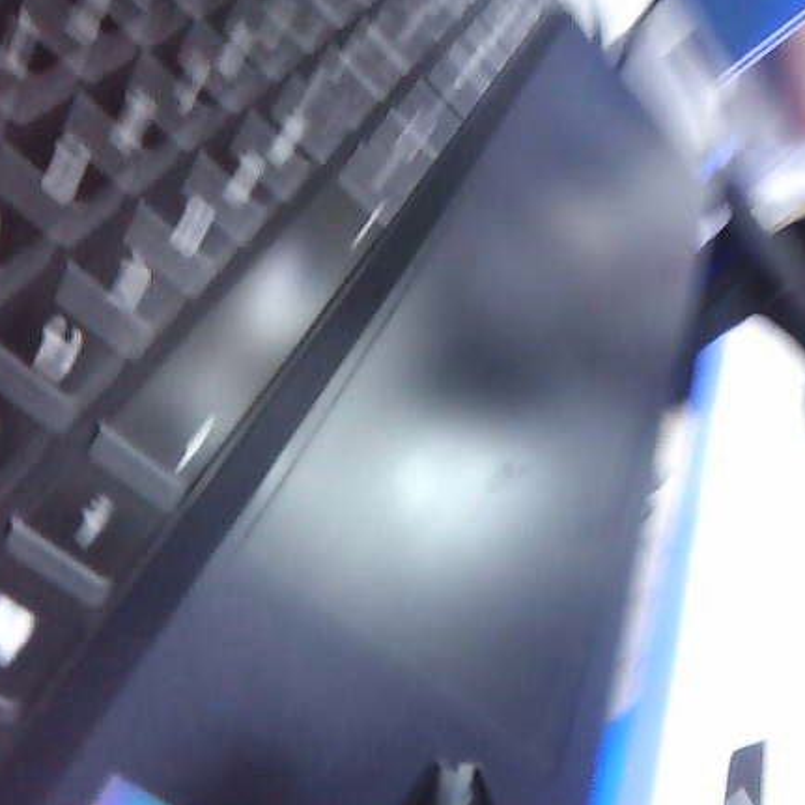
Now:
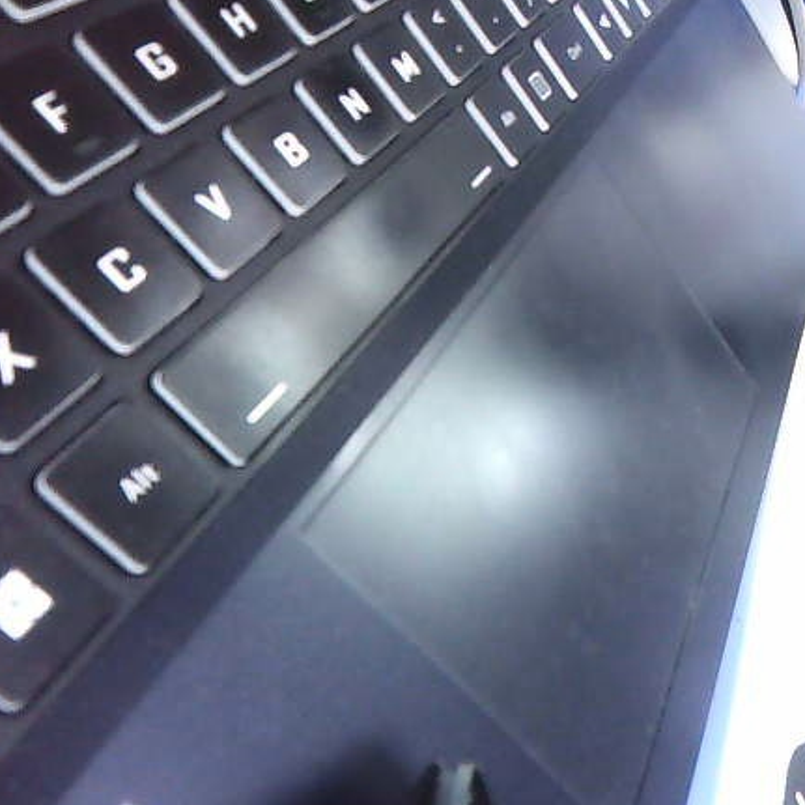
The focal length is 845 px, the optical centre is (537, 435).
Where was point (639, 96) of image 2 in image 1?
[494, 164]
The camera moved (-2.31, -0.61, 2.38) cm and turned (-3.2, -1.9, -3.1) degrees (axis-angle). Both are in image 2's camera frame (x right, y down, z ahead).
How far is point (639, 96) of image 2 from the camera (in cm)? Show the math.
Match in image 1: (494, 164)
Lens distortion: small
Corrected for the turn = (494, 164) rotated by (3.2, 1.9, 3.1) degrees = (538, 110)
Shift in x = 538 - 639 = -101 px
Pixels from centre = 538 - 537 = 1 px
Depth = (focal length × move right - pixels from centre × move ahead) / shift = (845 × (-2.31) - 1 × 2.38) / (-101) = (-1951.95 - 2.38) / (-101) = -1954.33 / (-101) = 19.3 cm
